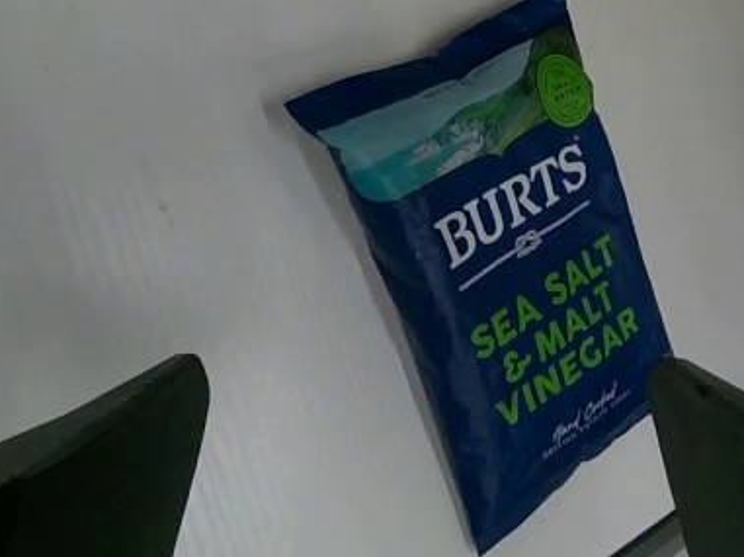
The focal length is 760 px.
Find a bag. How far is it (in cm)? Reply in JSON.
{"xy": [471, 153], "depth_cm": 27.6}
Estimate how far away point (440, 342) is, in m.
0.279
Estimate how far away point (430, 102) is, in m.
0.271
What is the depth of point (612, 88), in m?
0.358
